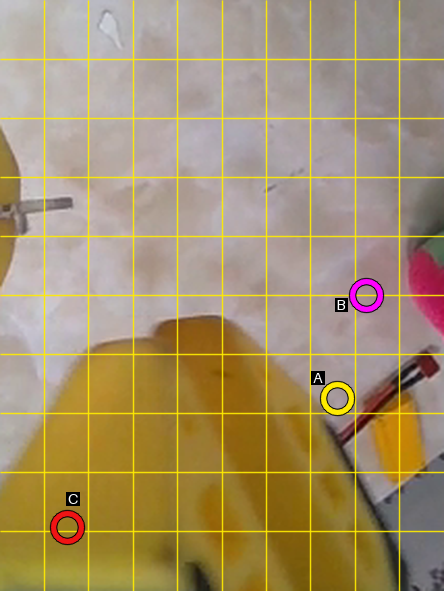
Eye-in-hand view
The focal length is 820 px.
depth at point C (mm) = 110
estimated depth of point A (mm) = 508
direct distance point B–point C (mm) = 358
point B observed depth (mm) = 452
